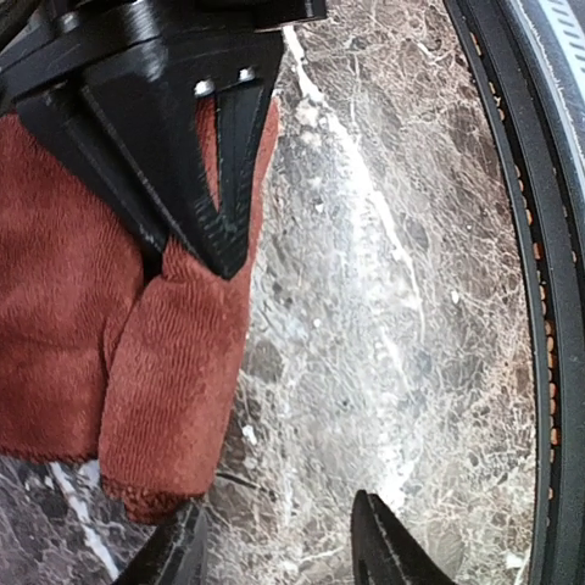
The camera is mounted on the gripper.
In its own frame, the gripper should go toward the towel at pixel <34, 344> by 9 cm to the left and 1 cm up.
